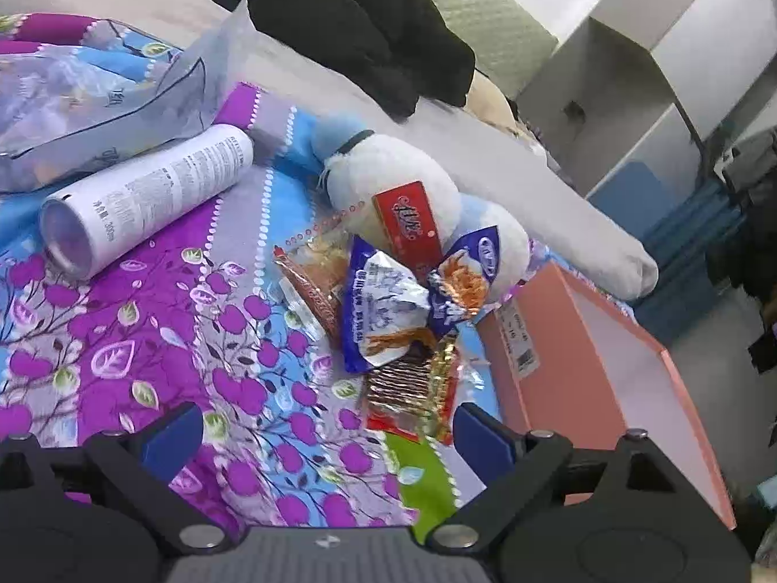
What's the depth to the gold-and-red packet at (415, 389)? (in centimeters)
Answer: Around 33.6 centimeters.
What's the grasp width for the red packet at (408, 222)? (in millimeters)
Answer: Around 45 millimeters.
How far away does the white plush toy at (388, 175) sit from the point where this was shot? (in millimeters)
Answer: Around 378 millimeters.
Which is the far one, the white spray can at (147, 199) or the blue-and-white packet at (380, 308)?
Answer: The blue-and-white packet.
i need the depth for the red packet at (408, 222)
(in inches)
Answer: Around 14.9 inches.
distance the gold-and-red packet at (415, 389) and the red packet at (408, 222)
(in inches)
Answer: Around 5.8 inches.
